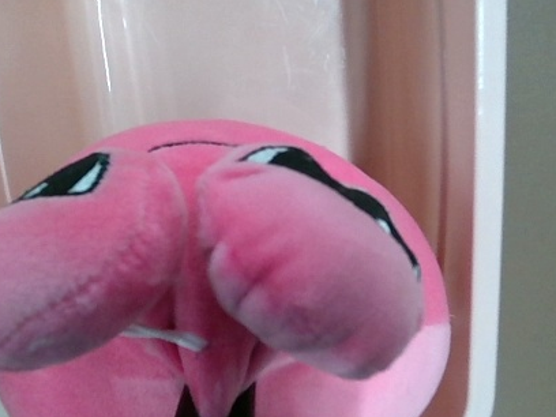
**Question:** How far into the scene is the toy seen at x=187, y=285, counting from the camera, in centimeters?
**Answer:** around 12.5 centimeters

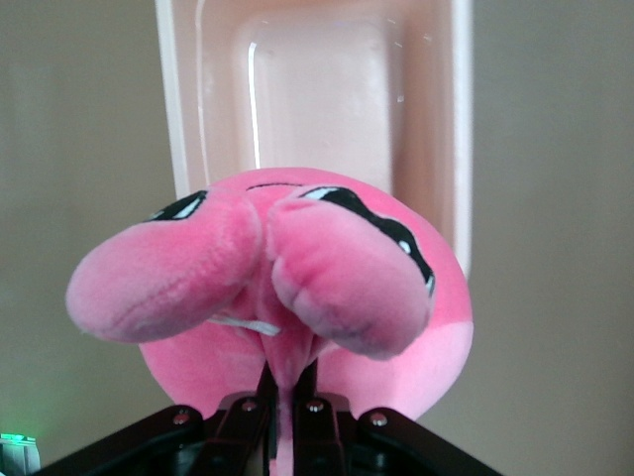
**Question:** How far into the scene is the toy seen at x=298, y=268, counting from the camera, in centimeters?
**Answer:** around 11.7 centimeters

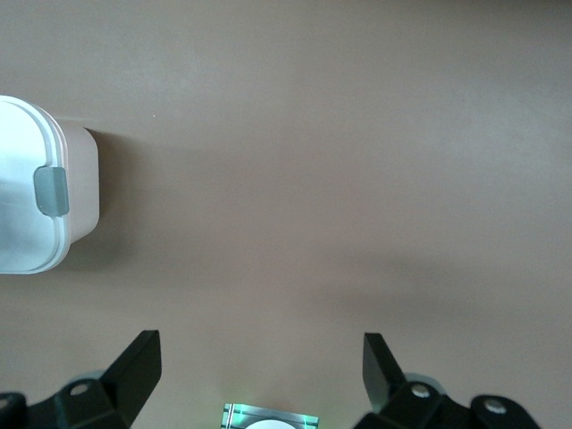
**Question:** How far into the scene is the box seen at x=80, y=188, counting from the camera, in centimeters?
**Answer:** around 52.0 centimeters

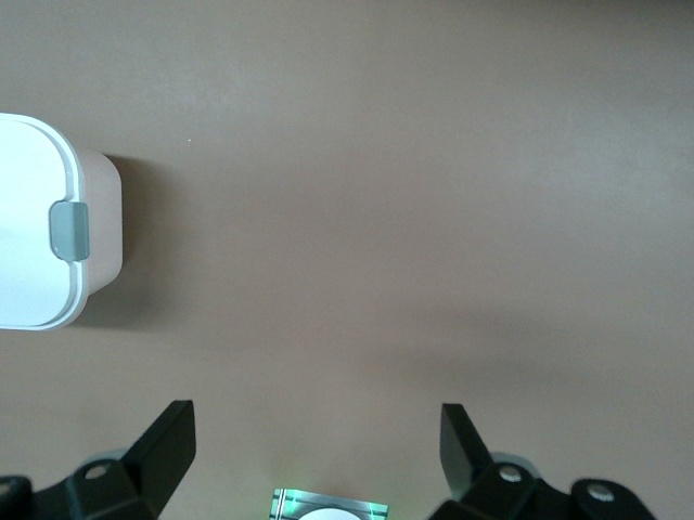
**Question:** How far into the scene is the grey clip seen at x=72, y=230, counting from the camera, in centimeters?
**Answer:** around 44.9 centimeters

